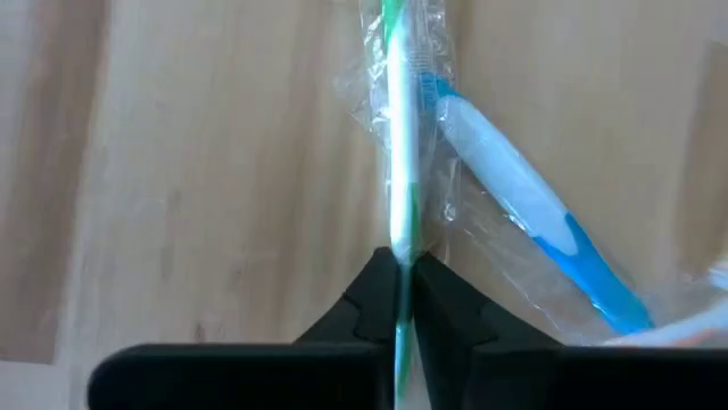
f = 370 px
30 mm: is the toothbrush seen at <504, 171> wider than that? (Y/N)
N

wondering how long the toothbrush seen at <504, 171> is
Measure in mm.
~98 mm

